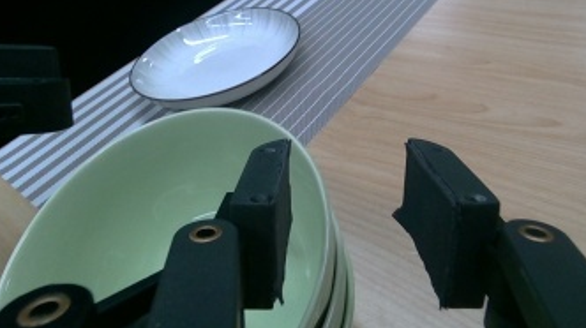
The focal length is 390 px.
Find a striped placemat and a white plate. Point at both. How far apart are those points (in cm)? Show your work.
Striped placemat: at (357, 18), depth ≈ 44.9 cm
White plate: at (217, 59), depth ≈ 43.5 cm
Offset in the image plane ≈ 16.7 cm
Depth offset = 44.9 − 43.5 = 1.4 cm
Straight-line distance = √(offset in the image plane² + depth offset²) = √(16.7² + 1.4²) = 16.8 cm
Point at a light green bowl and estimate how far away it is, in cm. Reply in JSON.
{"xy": [152, 186], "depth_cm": 17.2}
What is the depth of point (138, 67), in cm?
40.4
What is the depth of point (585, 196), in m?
0.229
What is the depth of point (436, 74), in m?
0.343
